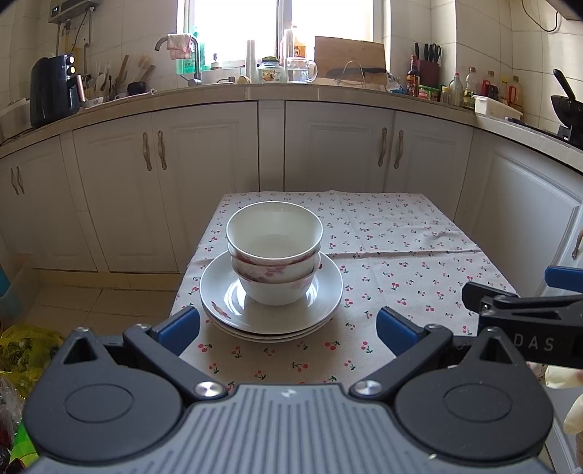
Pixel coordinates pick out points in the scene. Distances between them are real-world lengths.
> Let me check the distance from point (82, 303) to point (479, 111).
~1.991 m
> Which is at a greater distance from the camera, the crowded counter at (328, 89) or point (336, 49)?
Point (336, 49) sits farther back.
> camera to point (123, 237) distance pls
Around 0.988 m.
